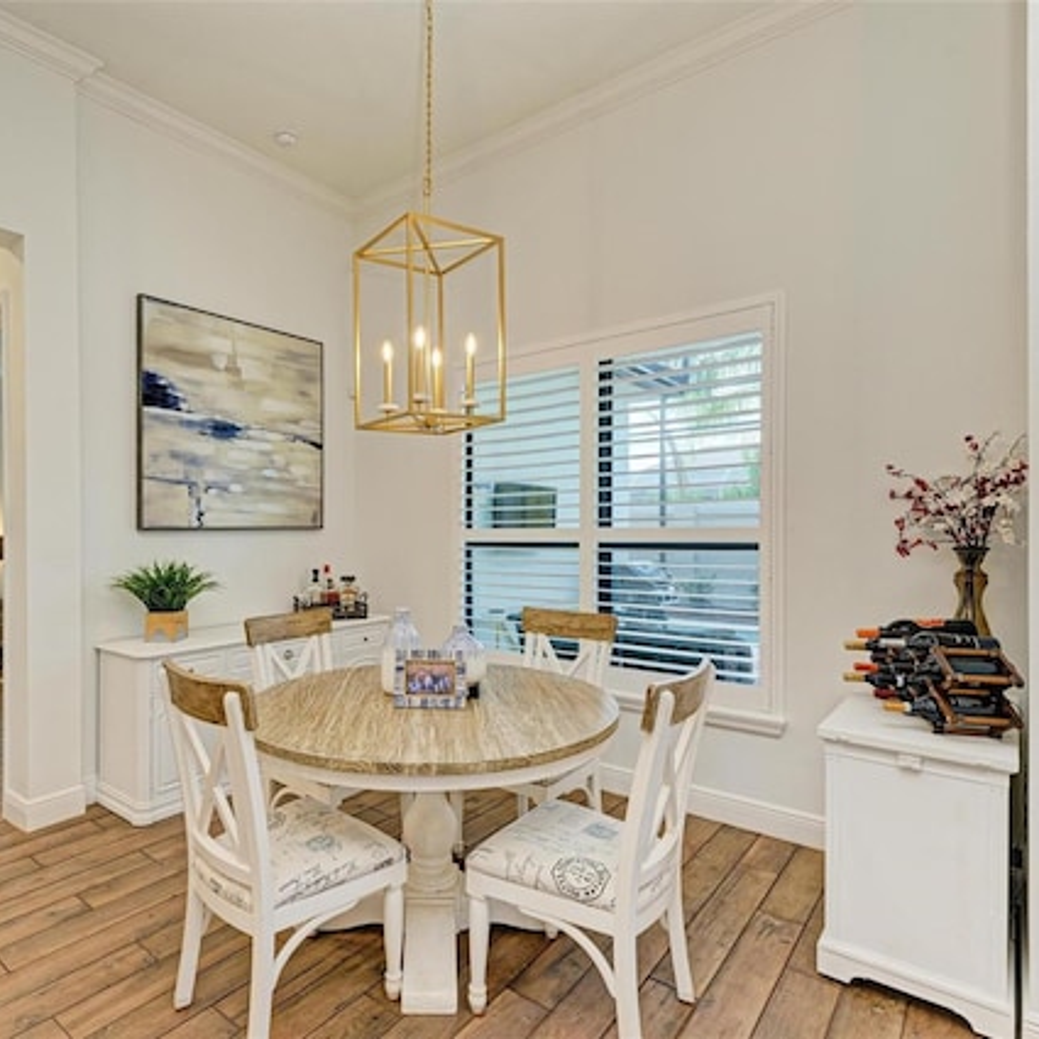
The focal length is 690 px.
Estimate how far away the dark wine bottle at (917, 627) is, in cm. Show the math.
Edge pixels: (855, 630), (976, 626)
Actual size ~ 37.5 cm
Size in pixels = sqrt((976 - 855)**2 + (630 - 626)**2) = 121 px
Distance = focal length * actual size / size in pixels = 690 * 37.5 / 121 = 213.8 cm
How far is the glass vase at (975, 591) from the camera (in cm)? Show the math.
Edge pixels: (976, 547), (979, 634)
Actual size ~ 28.5 cm
Size in pixels = sqrt((979 - 976)**2 + (634 - 547)**2) = 87 px
Distance = focal length * actual size / size in pixels = 690 * 28.5 / 87 = 226.0 cm
